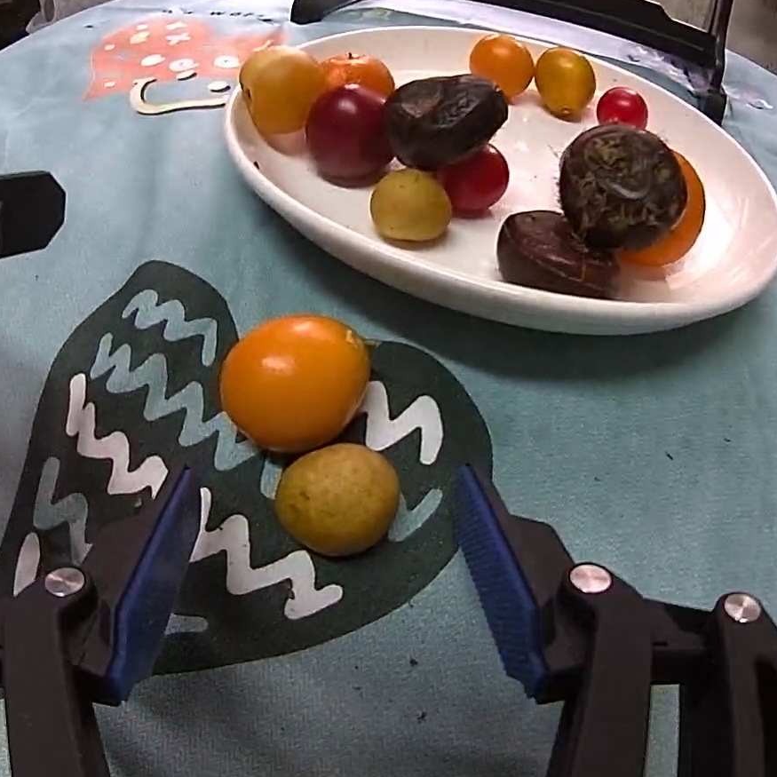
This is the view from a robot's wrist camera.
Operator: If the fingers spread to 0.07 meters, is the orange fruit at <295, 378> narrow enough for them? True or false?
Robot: True
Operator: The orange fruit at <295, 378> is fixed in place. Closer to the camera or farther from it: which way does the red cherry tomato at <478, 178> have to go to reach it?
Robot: Closer
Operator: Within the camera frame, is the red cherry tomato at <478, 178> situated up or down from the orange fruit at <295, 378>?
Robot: Up
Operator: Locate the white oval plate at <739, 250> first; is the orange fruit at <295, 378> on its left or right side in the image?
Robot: Left
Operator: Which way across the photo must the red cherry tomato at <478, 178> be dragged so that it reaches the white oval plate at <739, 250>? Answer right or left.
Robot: Right
